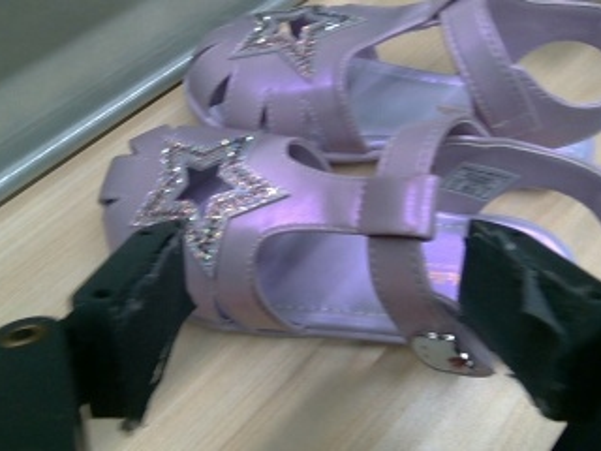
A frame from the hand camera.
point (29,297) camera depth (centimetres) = 15.5
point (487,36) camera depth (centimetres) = 13.1
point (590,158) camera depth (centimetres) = 18.2
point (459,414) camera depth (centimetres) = 14.5
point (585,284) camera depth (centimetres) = 7.1
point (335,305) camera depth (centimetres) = 13.6
